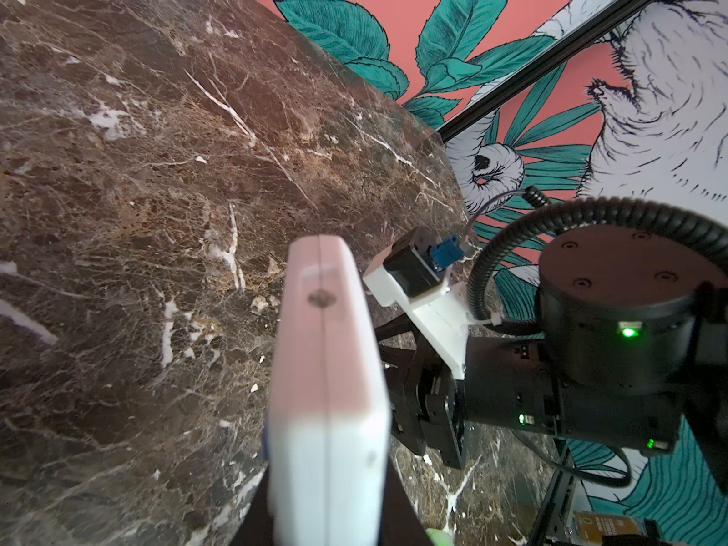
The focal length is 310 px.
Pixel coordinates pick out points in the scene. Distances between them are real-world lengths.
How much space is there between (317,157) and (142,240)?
0.746 ft

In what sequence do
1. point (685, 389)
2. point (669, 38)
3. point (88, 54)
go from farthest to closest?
point (669, 38) > point (88, 54) > point (685, 389)

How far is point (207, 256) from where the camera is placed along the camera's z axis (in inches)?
8.54

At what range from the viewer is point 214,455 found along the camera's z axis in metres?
0.182

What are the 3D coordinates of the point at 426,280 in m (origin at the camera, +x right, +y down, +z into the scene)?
(0.036, 0.004, 0.191)

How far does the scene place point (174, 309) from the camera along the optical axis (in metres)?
0.188

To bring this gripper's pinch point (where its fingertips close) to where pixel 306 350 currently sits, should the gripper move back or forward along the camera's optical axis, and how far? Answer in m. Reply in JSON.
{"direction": "back", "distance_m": 0.041}

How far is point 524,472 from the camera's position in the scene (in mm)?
514

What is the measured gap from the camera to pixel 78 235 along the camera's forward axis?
15.9 cm

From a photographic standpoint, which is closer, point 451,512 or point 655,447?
point 655,447

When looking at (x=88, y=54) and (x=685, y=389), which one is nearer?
(x=685, y=389)

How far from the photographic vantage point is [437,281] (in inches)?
7.52

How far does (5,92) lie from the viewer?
15.0cm

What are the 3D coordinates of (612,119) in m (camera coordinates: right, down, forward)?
(0.488, -0.286, 0.663)

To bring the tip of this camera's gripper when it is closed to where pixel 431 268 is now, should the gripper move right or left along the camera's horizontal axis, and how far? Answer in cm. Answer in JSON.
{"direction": "right", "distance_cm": 5.1}

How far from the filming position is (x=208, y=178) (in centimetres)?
23.8

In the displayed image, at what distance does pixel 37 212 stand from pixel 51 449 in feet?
0.377

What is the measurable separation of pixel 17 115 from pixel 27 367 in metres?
0.135

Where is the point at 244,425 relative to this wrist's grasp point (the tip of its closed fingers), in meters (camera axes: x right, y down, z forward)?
(-0.069, 0.048, 0.107)

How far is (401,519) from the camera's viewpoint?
6.4cm

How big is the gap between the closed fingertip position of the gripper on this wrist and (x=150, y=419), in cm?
13.1

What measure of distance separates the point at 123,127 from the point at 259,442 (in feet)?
0.748

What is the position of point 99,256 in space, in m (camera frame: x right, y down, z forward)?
(-0.157, -0.009, 0.164)

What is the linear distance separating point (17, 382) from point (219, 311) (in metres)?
0.105

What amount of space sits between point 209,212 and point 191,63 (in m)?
0.144

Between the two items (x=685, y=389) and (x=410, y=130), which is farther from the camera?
(x=410, y=130)

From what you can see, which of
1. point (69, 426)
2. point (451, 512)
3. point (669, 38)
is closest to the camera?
point (69, 426)
